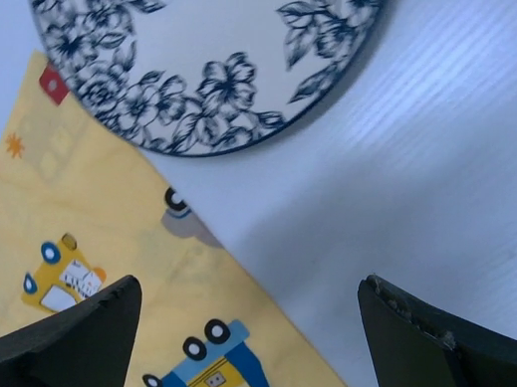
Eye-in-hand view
> If the camera rolled a full turn around its lens axis, which side of the image would the red tag at [52, 82] be on, left or right?
left
> Swiping the red tag at [52, 82] away from the gripper: left or right, from the camera's view?
left
